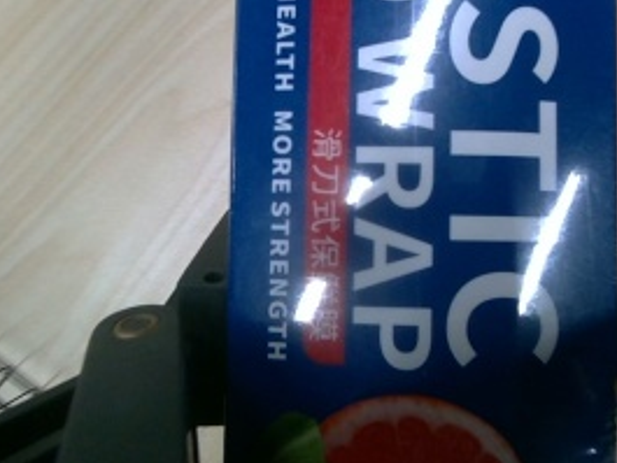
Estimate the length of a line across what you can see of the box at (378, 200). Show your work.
Actual size ~ 4.6 cm
Opposite edges: (231, 200), (615, 200)
Size in pixels = 615 - 231 = 384 px
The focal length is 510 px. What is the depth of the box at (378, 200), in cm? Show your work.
Distance from the camera = focal length * actual size / size in pixels = 510 * 4.6 / 384 = 6.1 cm
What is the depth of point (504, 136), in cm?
6.1
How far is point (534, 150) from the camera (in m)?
0.060
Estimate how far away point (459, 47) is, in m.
0.061
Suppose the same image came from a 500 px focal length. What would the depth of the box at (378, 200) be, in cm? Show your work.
Distance from the camera = focal length * actual size / size in pixels = 500 * 4.6 / 384 = 6.0 cm
